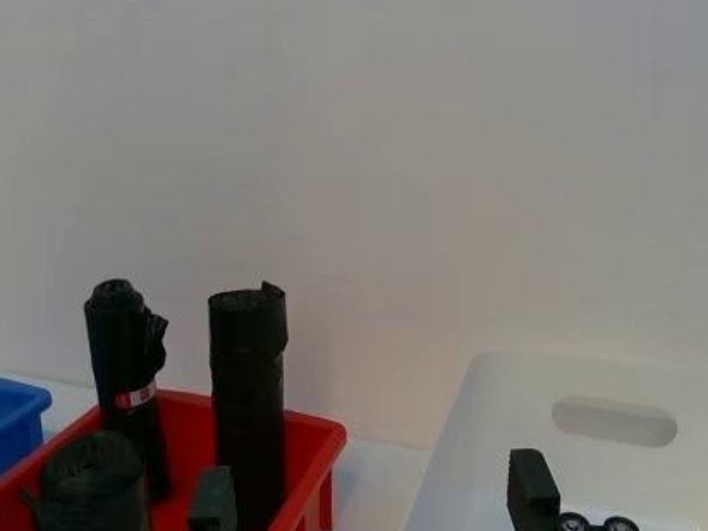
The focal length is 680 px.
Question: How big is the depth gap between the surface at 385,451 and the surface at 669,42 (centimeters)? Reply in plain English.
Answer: The surface at 385,451 is more remote from the camera than the surface at 669,42 by 14.7cm.

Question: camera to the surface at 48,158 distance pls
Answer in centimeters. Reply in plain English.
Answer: From the lens, the surface at 48,158 is about 56.2cm away.

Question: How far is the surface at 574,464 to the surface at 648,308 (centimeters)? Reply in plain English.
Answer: The straight-line distance between the surface at 574,464 and the surface at 648,308 is 11.8cm.

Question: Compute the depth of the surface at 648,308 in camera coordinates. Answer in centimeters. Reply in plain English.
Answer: Along the camera's viewing axis, the surface at 648,308 is 45.1cm out.

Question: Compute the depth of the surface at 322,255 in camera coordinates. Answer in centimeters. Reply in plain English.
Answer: Looking through the camera, the surface at 322,255 is about 51.5cm away.

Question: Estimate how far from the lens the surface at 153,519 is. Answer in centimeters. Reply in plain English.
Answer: The image puts the surface at 153,519 at a depth of 46.5cm.

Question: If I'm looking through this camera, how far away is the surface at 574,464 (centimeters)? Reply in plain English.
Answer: In camera coordinates, the surface at 574,464 has a depth of 46.2cm.

